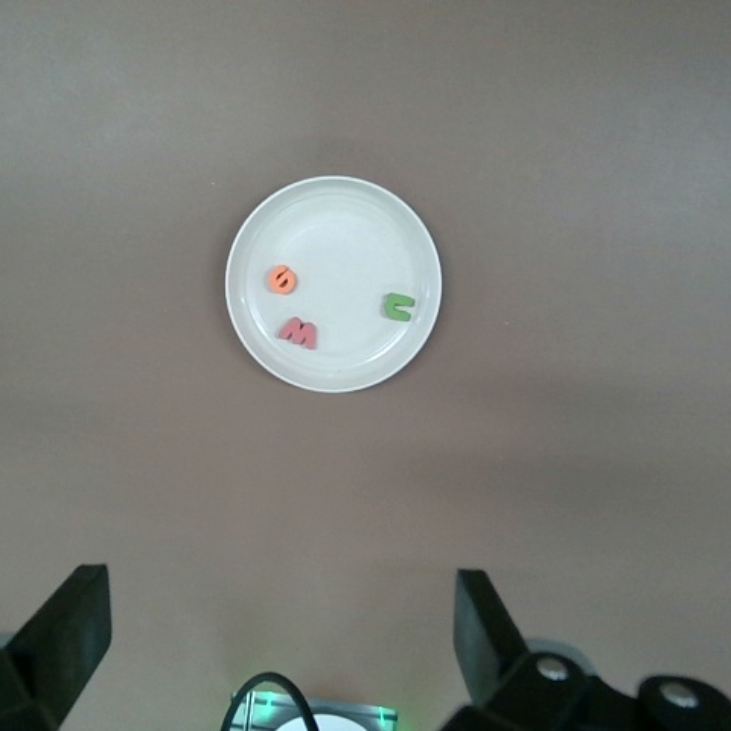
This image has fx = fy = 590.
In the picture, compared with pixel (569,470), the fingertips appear lower.
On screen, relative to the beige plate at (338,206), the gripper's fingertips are lower.
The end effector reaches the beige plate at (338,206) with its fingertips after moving 2.6 centimeters right, 16.3 centimeters up and 39.6 centimeters forward.
